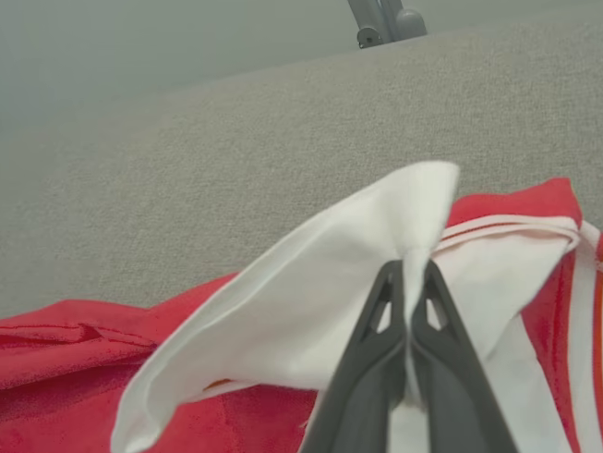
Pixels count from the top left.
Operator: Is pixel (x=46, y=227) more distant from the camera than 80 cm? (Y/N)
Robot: N.
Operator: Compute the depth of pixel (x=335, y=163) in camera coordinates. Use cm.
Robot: 28.1
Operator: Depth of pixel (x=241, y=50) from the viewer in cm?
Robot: 77.0
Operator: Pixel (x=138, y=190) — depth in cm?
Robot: 36.2
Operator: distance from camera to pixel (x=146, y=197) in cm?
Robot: 35.0
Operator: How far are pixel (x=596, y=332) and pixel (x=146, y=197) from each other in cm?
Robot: 30.0
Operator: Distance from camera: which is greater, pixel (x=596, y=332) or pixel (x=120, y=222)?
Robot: pixel (x=120, y=222)
